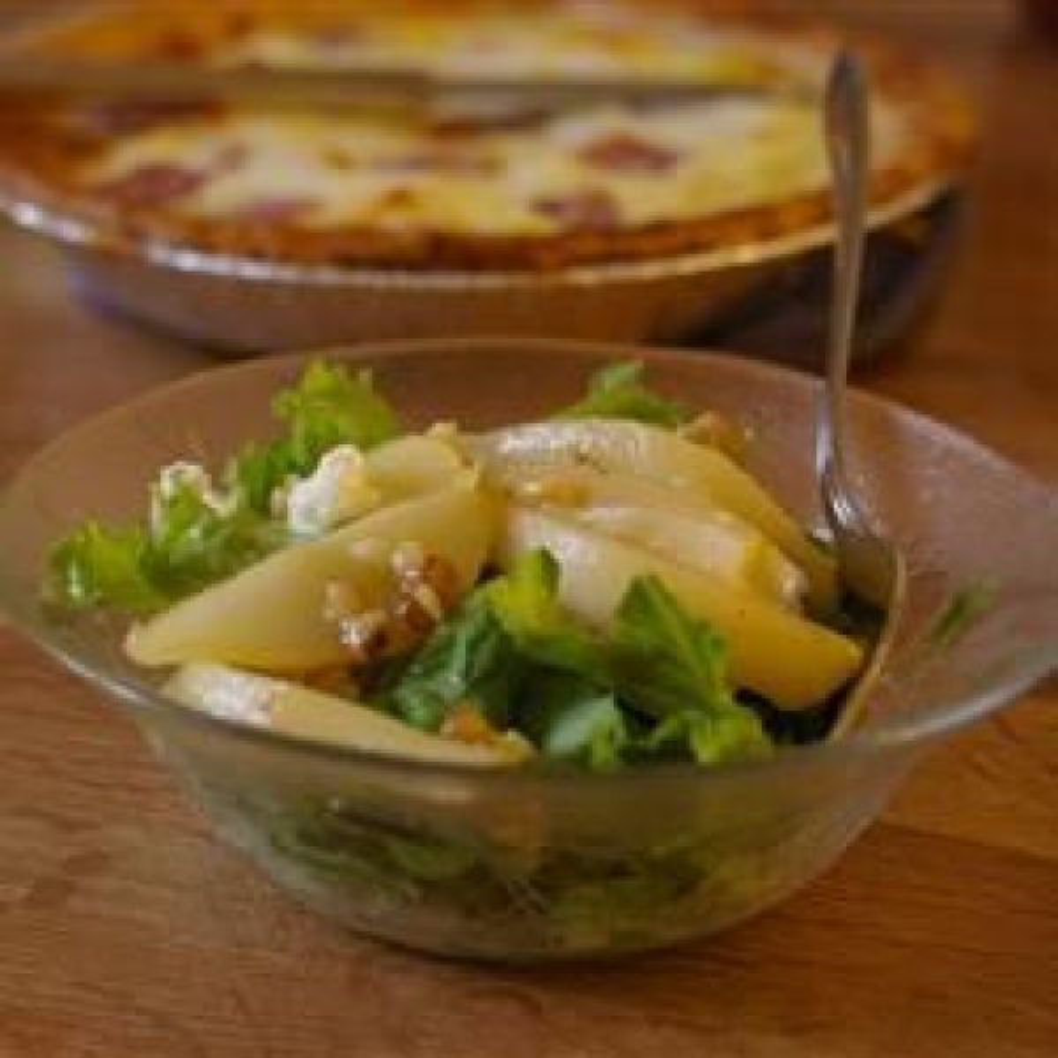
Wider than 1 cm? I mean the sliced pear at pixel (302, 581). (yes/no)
Yes.
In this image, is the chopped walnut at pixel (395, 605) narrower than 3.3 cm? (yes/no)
Yes.
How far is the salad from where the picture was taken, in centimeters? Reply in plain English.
The salad sits about 73.5 cm away.
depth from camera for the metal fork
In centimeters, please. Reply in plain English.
Roughly 83.4 cm.
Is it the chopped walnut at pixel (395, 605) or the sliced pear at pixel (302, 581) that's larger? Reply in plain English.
The sliced pear, I'd say.
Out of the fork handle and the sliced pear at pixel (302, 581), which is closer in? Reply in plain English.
That would be the sliced pear.
